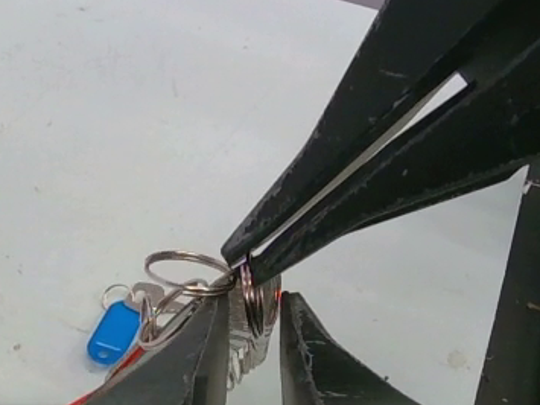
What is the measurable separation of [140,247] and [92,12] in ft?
1.102

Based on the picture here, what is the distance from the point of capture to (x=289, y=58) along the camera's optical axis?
0.588m

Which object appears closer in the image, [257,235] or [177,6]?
[257,235]

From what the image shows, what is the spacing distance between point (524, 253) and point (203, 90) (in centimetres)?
29.8

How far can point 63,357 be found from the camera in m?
0.328

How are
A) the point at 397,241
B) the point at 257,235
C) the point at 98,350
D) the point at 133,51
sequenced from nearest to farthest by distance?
the point at 257,235, the point at 98,350, the point at 397,241, the point at 133,51

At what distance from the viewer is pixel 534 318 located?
0.391m

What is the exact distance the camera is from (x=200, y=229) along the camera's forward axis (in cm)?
41.1

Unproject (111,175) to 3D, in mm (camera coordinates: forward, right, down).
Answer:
(443, -118, -19)

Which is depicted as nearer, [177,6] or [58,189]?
[58,189]

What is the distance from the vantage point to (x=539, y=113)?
0.097 meters

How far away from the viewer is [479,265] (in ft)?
1.349

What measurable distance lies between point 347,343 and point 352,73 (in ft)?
0.867

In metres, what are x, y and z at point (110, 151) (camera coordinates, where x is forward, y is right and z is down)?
(0.463, -0.124, -0.039)

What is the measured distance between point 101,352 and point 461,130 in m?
0.271

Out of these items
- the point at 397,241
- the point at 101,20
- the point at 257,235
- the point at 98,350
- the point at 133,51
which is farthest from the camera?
the point at 101,20

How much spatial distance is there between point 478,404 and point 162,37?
0.444m

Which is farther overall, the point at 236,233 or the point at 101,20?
the point at 101,20

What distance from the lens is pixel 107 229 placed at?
1.322 feet

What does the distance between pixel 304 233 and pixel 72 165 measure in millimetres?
355

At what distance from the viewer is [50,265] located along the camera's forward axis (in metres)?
0.375

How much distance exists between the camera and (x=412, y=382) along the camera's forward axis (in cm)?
33.8

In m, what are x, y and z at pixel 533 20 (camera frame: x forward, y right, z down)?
(0.094, 0.041, -0.028)
